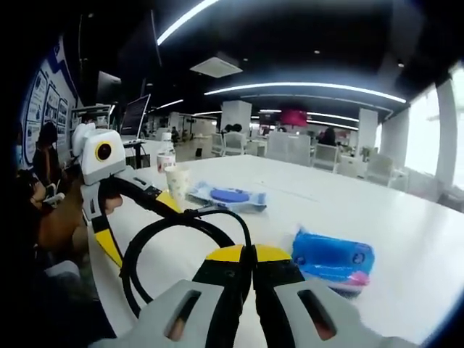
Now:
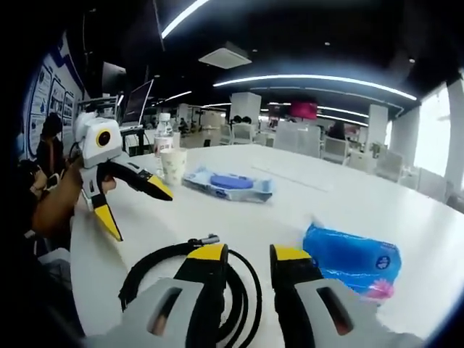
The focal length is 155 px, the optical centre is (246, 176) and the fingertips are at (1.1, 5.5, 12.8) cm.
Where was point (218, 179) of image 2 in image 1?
[218, 193]
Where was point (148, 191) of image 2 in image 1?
[157, 210]
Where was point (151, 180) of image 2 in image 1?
[160, 198]
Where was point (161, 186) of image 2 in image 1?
[171, 205]
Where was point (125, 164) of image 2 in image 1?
[131, 179]
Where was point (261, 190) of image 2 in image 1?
[257, 202]
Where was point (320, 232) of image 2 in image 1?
[306, 236]
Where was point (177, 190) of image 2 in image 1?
[182, 204]
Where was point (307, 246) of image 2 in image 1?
[297, 248]
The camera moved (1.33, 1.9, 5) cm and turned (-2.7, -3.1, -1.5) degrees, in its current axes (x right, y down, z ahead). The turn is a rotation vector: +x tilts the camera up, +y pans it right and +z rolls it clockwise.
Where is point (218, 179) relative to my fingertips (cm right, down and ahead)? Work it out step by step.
In image 1: (218, 193)
Lens distortion: small
Without the rotation = (218, 193) rotated by (2.7, 3.1, 1.5) degrees = (226, 185)
Parallax in x = 226 − 218 = 8 px, too small to triangulate
Estimated depth ≈ 37.7 cm
Right of the camera ≈ -7.0 cm
Down from the camera ≈ 0.6 cm
Offset = (right, down, depth) − fingertips = (-7.0, 0.6, 37.7) − (1.1, 5.5, 12.8) = (-8.1, -4.9, 24.9) cm
Between the fingers? no
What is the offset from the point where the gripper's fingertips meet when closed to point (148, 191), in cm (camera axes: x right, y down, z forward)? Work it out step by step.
In image 1: (157, 210)
Lens distortion: too large to triangulate
Estimated depth ≈ 19.8 cm
Right of the camera ≈ -14.8 cm
Down from the camera ≈ 2.2 cm
Offset = (right, down, depth) − fingertips = (-14.8, 2.2, 19.8) − (1.1, 5.5, 12.8) = (-15.9, -3.3, 7.0) cm
Between the fingers? no
